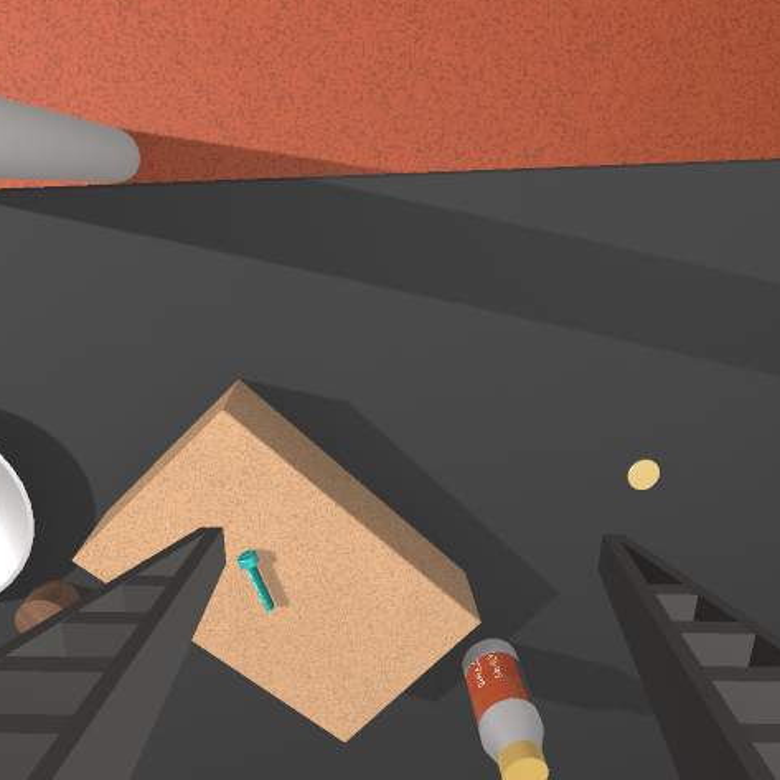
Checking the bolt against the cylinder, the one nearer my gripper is the bolt.
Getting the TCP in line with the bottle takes 5.7 cm to the right and 28.2 cm down.
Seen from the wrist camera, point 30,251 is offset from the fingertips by 22.5 cm to the left.
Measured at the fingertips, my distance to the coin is 38.8 cm.
